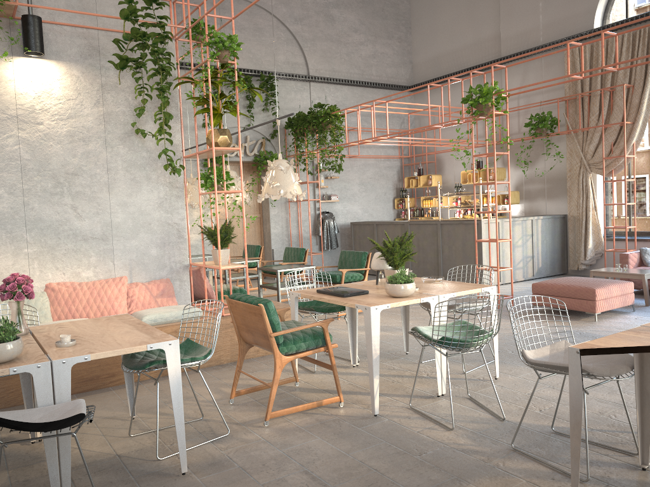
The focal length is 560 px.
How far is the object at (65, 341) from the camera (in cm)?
333.6
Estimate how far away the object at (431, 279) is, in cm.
531.1
